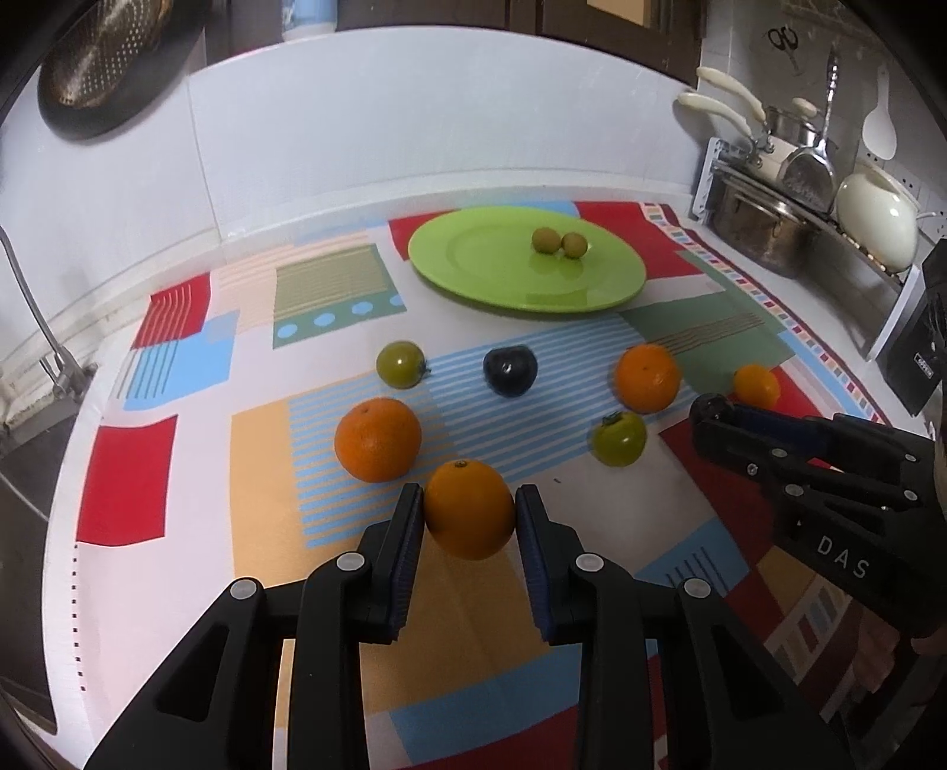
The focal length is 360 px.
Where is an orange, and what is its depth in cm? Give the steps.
Position in the image: (379, 437)
Opposite edges: (334, 440), (421, 440)
Size in pixels = 421 − 334 = 87 px
Physical size ≈ 3.9 cm
Depth = focal length × physical size / size in pixels = 360 × 3.9 / 87 = 16.1 cm
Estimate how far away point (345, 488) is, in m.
0.168
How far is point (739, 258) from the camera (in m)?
0.405
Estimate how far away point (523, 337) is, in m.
0.245
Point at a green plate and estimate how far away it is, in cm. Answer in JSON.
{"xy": [478, 255], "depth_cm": 31.6}
